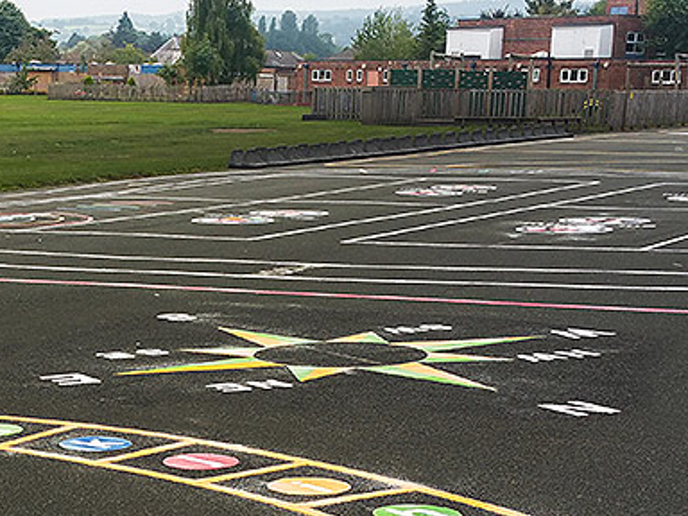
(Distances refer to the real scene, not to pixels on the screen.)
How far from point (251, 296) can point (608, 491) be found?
630 centimetres

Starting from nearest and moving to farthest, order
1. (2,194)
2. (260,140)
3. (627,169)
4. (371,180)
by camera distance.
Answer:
(2,194), (371,180), (627,169), (260,140)

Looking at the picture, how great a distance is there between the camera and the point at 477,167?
3458cm

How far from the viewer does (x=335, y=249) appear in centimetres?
1698

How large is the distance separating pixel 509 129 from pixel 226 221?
103ft

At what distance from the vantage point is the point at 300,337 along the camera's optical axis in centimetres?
1095

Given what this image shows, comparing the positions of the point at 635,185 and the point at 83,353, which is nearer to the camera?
the point at 83,353

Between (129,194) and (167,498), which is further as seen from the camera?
(129,194)

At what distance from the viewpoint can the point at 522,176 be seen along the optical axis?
3159 centimetres

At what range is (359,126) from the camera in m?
56.2

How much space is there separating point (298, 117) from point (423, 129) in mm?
15868

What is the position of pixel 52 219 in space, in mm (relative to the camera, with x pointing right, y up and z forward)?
(-4428, 590, 19842)

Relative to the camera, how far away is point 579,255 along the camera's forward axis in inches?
677

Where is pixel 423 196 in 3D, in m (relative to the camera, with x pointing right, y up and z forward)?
(1.45, 1.17, 25.76)

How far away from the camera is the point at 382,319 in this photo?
12.0 m

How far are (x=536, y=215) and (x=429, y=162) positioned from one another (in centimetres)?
1437

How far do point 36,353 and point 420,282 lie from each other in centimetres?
554

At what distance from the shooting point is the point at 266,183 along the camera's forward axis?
28.3 metres

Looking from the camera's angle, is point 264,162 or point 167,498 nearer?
point 167,498

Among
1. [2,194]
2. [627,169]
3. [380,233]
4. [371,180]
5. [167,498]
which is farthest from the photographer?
[627,169]

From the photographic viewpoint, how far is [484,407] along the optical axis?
8784 mm

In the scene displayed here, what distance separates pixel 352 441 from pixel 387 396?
1.19m

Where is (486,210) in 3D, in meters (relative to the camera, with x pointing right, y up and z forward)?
(2.33, 0.80, 23.13)
